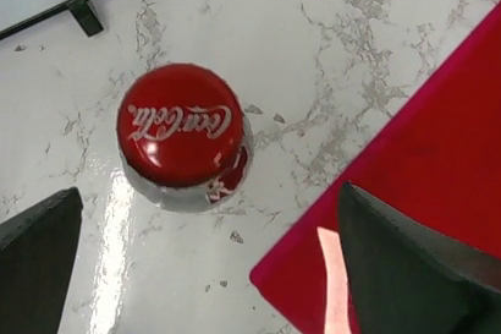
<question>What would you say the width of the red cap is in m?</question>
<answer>~0.026 meters</answer>
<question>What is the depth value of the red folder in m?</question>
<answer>~0.347 meters</answer>
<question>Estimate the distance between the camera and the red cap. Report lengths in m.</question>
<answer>~0.097 meters</answer>
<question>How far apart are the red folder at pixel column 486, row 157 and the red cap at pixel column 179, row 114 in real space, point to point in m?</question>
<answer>~0.325 meters</answer>
